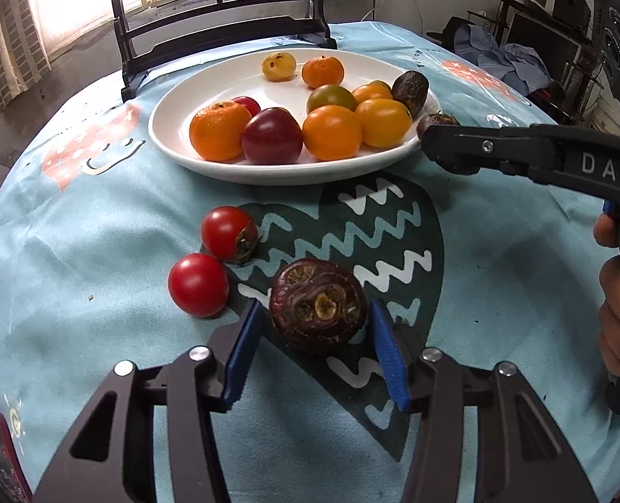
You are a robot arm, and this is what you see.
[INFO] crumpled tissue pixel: Can't see any crumpled tissue.
